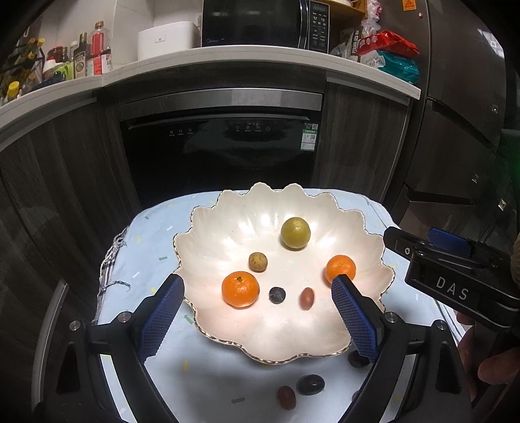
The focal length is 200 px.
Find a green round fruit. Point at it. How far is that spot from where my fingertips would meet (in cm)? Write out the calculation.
Where the fingertips would meet: pixel (257, 273), depth ≈ 13.1 cm
Green round fruit: pixel (295, 233), depth ≈ 29.1 cm
Ahead = object depth − fingertip depth = 29.1 − 13.1 = 16.0 cm
Right of the fingertips ≈ 5.6 cm
Down from the fingertips ≈ -1.7 cm
Straight-line distance = √(ahead² + right² + down²) = √(16.0² + 5.6² + (-1.7)²) = 17.0 cm
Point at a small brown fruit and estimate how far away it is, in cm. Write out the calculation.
Pixel: (258, 262)
Edges: (258, 252), (258, 272)
Span in the image = 272 − 252 = 20 px
Actual span ≈ 2.8 cm
Distance = focal length × actual span ÷ span in the image = 200 × 2.8 ÷ 20 = 28.0 cm
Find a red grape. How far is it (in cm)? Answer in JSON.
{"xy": [306, 298], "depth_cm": 22.7}
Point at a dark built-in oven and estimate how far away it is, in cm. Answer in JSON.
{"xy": [221, 146], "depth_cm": 52.6}
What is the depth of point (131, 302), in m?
0.224
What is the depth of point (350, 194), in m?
0.439
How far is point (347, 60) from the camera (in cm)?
33.9
